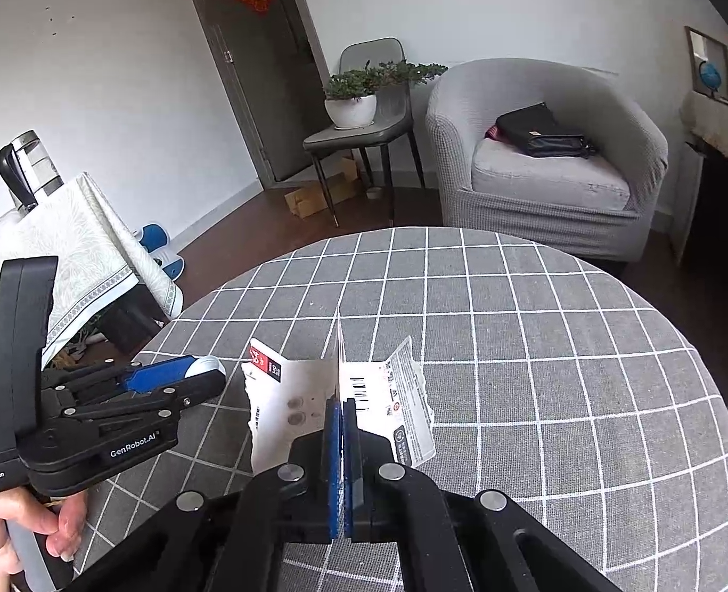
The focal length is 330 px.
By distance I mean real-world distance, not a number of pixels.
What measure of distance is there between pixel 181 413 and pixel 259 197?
89.84 inches

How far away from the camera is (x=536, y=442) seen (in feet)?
0.44

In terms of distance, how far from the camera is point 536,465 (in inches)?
4.92

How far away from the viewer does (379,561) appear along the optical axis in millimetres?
107

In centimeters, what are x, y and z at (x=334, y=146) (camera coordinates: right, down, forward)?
(-10.9, -60.6, 122.1)

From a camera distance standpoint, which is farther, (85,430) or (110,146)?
(110,146)

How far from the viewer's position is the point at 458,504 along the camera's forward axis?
0.07 metres

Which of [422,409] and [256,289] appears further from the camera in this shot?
[256,289]

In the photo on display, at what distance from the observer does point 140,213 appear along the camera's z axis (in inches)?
62.70

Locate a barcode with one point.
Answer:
[359,390]

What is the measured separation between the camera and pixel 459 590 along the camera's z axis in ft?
0.12

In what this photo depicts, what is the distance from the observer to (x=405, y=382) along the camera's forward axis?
0.520 feet

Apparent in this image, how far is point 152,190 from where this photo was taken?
5.327 ft

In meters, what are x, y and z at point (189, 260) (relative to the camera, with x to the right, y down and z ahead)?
(-0.999, -0.223, 1.697)

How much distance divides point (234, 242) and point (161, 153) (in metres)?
0.79

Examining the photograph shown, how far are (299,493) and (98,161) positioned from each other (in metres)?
2.06

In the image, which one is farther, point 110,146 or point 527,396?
point 110,146

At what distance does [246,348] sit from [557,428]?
21.2 cm
